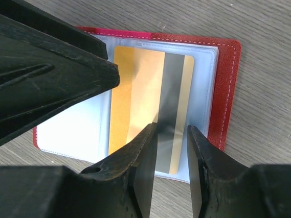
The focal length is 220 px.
Prompt: Is the robot's tool lined up with the gold-orange card at (136, 95), allowing 1 cm of error? Reply YES or NO.
Response: NO

Prompt: By how much should the gripper move forward to bring its tips level with the gold-orange card at (136, 95)?
Response: 2.1 cm

